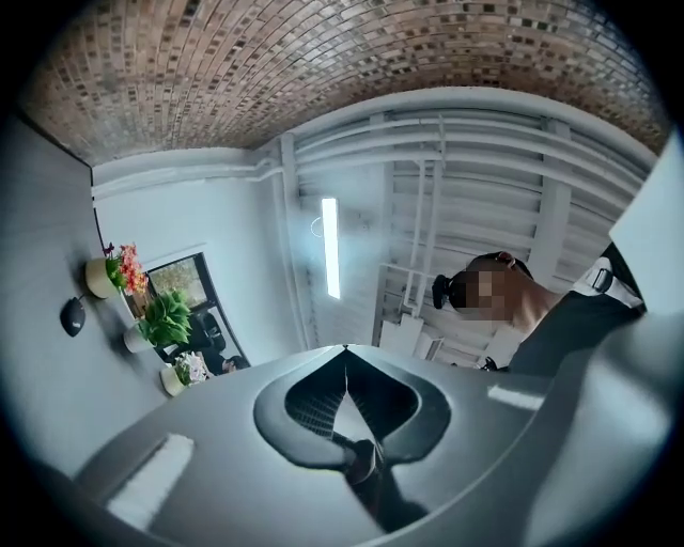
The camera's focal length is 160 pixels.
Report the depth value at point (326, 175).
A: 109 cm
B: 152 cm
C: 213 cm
C: 213 cm
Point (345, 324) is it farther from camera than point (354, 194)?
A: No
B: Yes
B: Yes
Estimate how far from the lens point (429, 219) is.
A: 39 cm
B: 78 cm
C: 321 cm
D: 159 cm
D: 159 cm
